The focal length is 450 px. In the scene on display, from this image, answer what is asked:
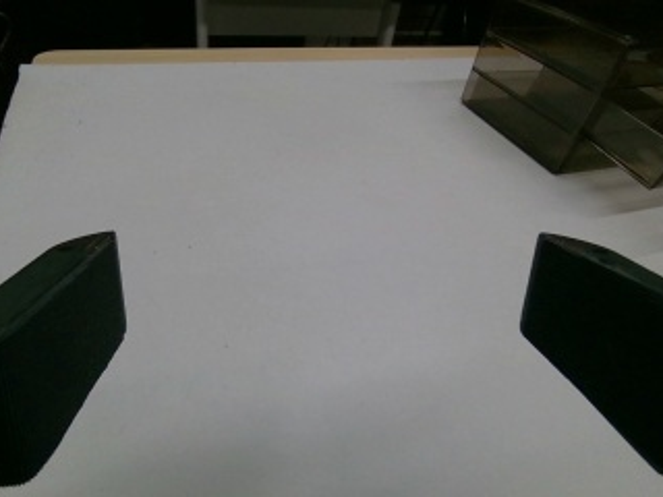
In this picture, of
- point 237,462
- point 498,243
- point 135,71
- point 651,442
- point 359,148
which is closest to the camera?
point 651,442

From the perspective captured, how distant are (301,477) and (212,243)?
0.455ft

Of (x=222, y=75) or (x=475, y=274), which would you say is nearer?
(x=475, y=274)

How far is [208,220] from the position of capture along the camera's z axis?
0.273m

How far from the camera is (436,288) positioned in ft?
0.860

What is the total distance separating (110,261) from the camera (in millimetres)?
84

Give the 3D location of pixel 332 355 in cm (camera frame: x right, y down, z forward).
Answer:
(0.0, 5.1, 21.7)

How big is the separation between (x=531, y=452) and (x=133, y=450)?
0.539ft

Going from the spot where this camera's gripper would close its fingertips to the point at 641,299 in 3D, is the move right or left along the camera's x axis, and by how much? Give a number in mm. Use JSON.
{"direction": "right", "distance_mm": 51}

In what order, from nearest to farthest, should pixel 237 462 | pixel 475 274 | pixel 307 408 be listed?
1. pixel 237 462
2. pixel 307 408
3. pixel 475 274

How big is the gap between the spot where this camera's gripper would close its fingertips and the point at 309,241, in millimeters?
163

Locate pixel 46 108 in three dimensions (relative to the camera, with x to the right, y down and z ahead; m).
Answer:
(-0.228, -0.112, 0.340)

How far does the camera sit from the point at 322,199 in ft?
1.013

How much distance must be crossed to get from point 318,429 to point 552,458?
100 millimetres

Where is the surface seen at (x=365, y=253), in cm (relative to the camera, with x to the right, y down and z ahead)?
(2.0, 0.3, 27.4)

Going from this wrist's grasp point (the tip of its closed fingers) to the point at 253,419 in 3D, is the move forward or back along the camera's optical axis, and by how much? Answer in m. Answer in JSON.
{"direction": "forward", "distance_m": 0.074}

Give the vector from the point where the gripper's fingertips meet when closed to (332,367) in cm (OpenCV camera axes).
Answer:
(0.0, 5.4, 10.0)

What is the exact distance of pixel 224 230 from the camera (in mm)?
269

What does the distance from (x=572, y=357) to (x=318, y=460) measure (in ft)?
0.390

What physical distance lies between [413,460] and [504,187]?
0.788 ft

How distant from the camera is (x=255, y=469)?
0.172 m

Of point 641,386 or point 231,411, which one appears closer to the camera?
point 641,386

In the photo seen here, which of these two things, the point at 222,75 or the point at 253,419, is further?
the point at 222,75

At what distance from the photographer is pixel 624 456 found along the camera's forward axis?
0.670ft

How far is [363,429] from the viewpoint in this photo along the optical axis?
0.628 feet

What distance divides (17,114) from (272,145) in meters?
0.199

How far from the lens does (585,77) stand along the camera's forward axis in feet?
1.140
